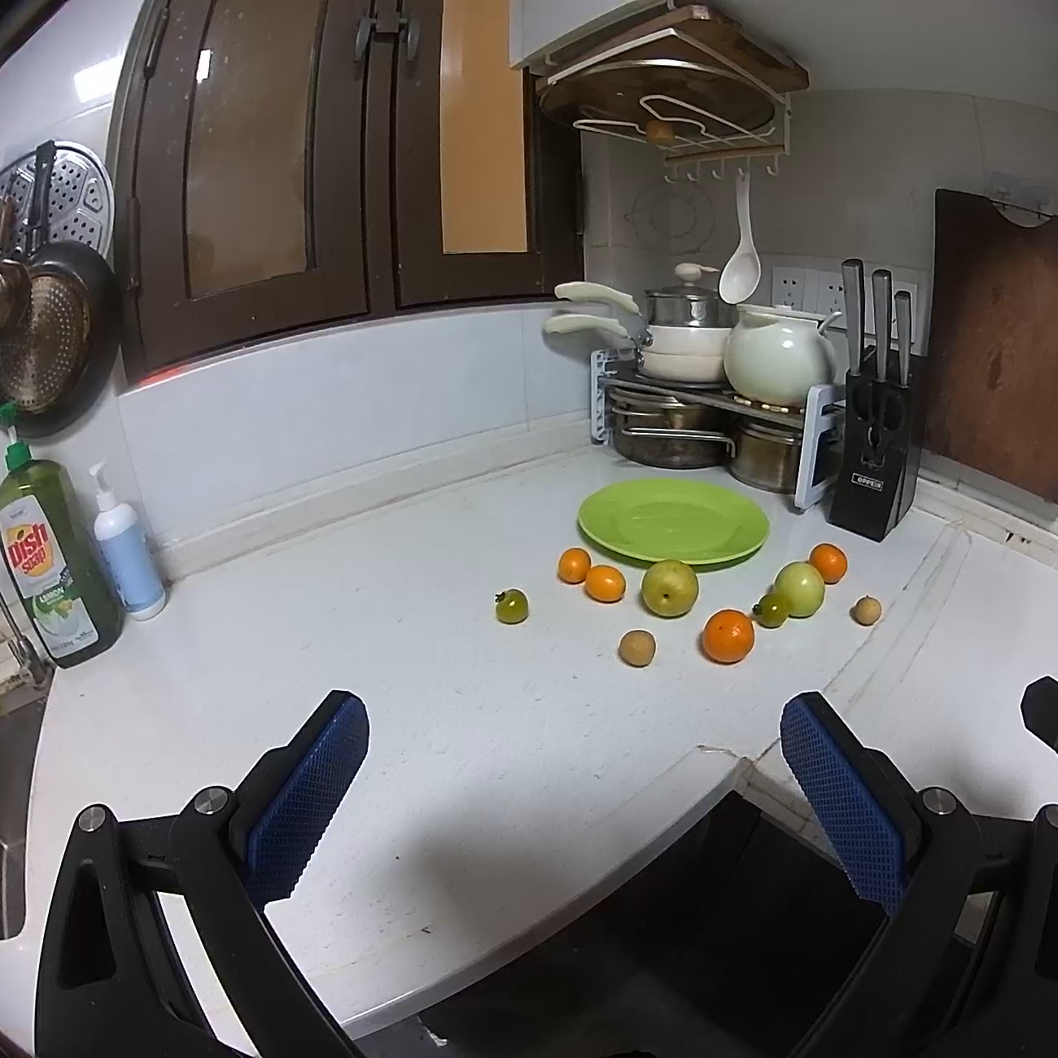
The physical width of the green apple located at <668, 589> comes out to 1.9 inches.
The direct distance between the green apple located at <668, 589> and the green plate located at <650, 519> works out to 7.7 inches.
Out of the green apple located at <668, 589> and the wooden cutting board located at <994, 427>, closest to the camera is the green apple.
